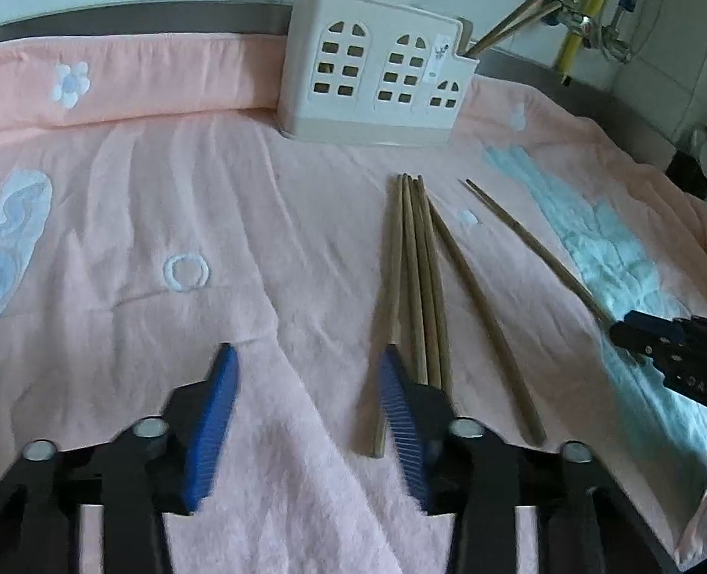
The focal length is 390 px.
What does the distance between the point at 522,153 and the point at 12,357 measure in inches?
22.45

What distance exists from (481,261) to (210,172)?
21.3 centimetres

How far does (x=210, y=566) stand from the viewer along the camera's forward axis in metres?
0.112

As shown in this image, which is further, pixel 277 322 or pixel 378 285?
pixel 378 285

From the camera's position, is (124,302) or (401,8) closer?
(124,302)

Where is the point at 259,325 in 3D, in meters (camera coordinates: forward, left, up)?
(0.193, 0.047, -0.020)

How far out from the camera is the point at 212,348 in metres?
0.176

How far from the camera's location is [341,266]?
23.6cm

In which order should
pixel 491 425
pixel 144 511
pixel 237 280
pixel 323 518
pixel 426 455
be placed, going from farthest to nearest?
pixel 237 280, pixel 491 425, pixel 323 518, pixel 426 455, pixel 144 511

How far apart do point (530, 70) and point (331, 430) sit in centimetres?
54.1

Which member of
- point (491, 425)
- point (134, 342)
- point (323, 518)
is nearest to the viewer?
point (323, 518)

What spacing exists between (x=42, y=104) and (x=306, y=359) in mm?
335

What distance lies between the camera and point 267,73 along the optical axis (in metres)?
0.322

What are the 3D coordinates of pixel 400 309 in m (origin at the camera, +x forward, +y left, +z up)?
(0.225, -0.028, -0.013)

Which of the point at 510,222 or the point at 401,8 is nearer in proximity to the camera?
the point at 401,8

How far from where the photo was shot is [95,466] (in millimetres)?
61

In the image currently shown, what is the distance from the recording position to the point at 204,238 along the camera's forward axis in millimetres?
222

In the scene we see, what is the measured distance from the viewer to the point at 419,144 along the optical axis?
0.386 meters

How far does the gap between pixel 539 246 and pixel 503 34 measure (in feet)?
0.720

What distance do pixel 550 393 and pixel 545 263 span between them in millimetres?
130

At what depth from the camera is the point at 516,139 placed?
50.0cm

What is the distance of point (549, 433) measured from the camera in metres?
0.190

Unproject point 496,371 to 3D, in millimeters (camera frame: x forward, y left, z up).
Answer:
(212, -84, -50)
